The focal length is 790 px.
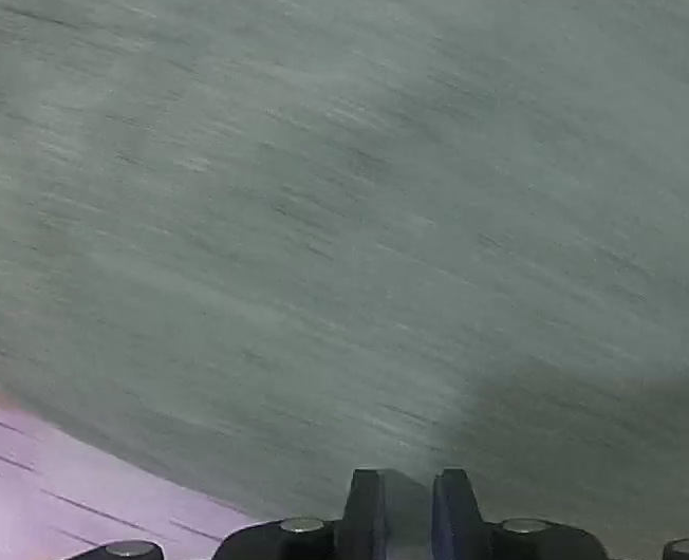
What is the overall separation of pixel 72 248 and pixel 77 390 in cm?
3.5

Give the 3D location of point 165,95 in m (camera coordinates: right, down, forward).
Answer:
(-0.047, -0.048, 0.199)

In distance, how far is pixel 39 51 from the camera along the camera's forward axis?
0.209 m

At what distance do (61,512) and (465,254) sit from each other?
0.120 metres

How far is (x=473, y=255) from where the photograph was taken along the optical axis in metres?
0.184

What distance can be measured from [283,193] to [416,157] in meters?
0.033

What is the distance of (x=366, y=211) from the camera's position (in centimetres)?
18.7

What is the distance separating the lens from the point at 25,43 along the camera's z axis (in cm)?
21.1

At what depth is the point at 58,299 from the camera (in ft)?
0.618

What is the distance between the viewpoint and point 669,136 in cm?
18.4

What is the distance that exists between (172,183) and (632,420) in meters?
0.124

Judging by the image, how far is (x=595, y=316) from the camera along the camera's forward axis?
7.04 inches

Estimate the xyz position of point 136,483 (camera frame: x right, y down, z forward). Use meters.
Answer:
(-0.052, 0.050, 0.186)

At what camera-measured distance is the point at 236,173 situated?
19.0 centimetres

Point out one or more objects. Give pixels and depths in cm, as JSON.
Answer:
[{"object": "grey-green pants", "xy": [393, 167], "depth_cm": 18.9}]
